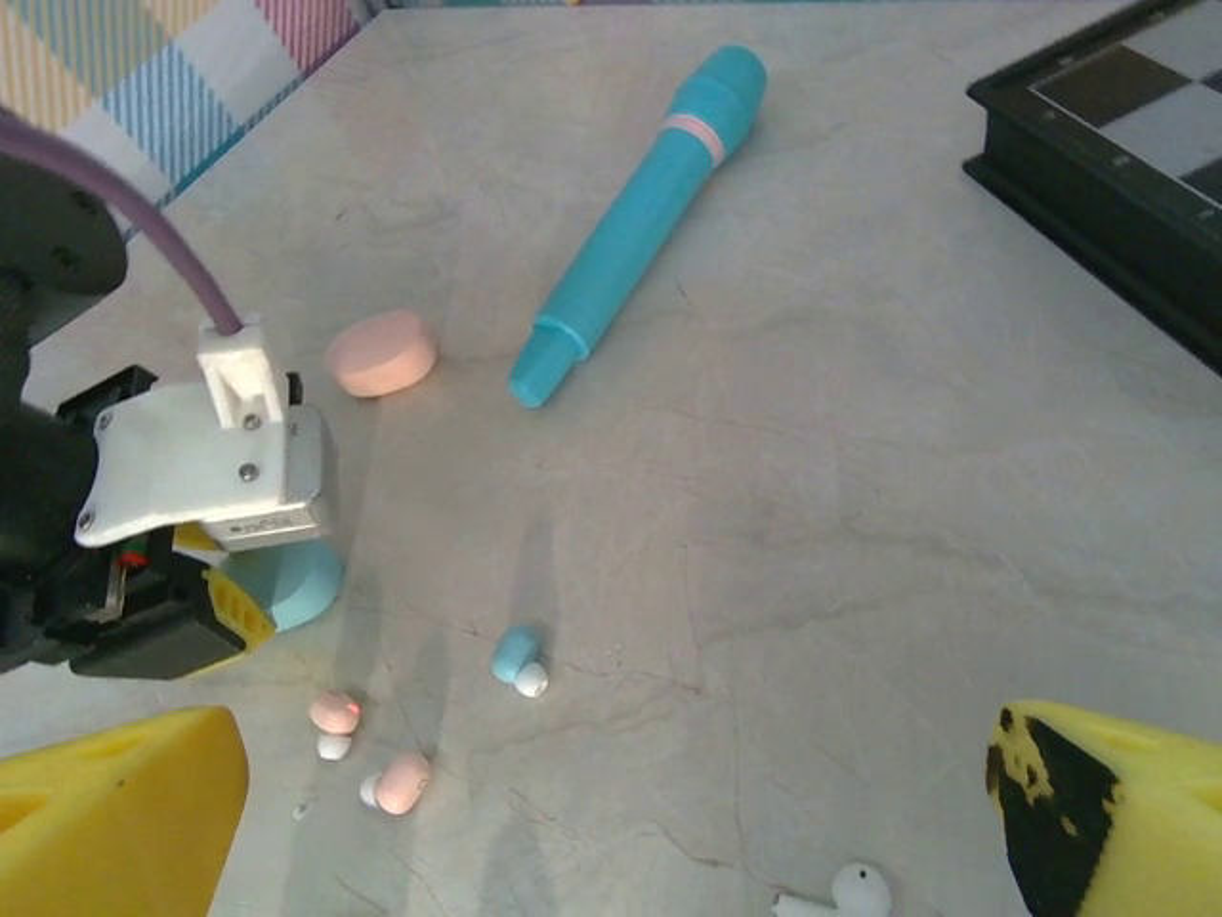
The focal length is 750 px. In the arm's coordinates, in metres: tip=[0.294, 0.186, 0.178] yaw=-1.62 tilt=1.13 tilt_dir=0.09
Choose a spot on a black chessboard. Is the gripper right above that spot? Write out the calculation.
Black chessboard: pixel (1104, 123)
Where the gripper would land: (777, 907)
Gap right in the picture ≈ 0.171 m
Gap up in the picture ≈ 0.253 m
Picture right, in the arm's axes = (cos(yaw), sin(yaw)) = (cos(-1.62), sin(-1.62)) = (-0.049, -0.999)
Picture up, in the arm's axes = (-sin(yaw), cos(yaw)) = (0.999, -0.049)
Move = gap right * picture right + gap up * picture up = 0.171 * (-0.049, -0.999) + 0.253 * (0.999, -0.049) = (0.244, -0.183) m
Goal = tip + move = (0.294, 0.186) + (0.244, -0.183) = (0.538, 0.003) m
Distance to move = sqrt(0.244^2 + (-0.183)^2) = 0.305 m
Lined up (within 0.02 m)? 0.305 >= 0.02, so no
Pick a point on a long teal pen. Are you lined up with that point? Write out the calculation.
Long teal pen: pixel (715, 106)
Where the gripper would land: (777, 907)
Gap right in the picture ≈ 0.025 m, ignoring height (the point only appears left of the landing spot because of the viewpoint)
Gap up in the picture ≈ 0.358 m
Picture right, in the arm's axes = (cos(yaw), sin(yaw)) = (cos(-1.62), sin(-1.62)) = (-0.049, -0.999)
Picture up, in the arm's axes = (-sin(yaw), cos(yaw)) = (0.999, -0.049)
Move = gap right * picture right + gap up * picture up = 0.025 * (-0.049, -0.999) + 0.358 * (0.999, -0.049) = (0.356, -0.043) m
Goal = tip + move = (0.294, 0.186) + (0.356, -0.043) = (0.650, 0.143) m
Distance to move = sqrt(0.356^2 + (-0.043)^2) = 0.359 m
Lined up (within 0.02 m)? 0.359 >= 0.02, so no
